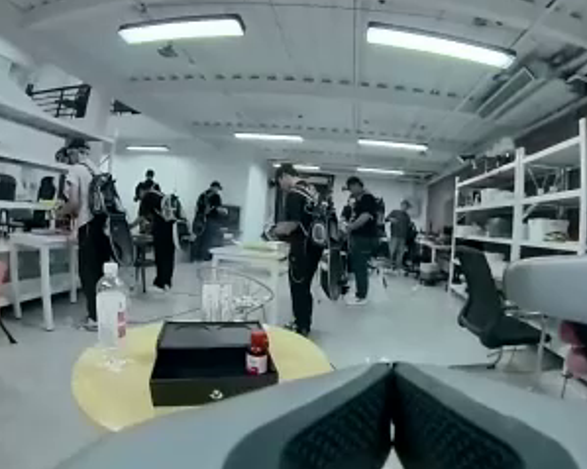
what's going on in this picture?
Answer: several people, some wearing backpack-like gear, are standing around a bright workshop-like room with tables and shelves, with a round yellow table up close holding bottles and a black box.
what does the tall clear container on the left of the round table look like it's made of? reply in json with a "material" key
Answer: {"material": "plastic"}
Depth of the spot at pixel [364, 12] minus depth of the box near [211, 362] (feet)?
Answer: 4.9 feet
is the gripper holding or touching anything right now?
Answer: no, the gripper's jaws are empty and don't seem to be touching anything.
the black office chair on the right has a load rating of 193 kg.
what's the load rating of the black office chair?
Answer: 193 kg
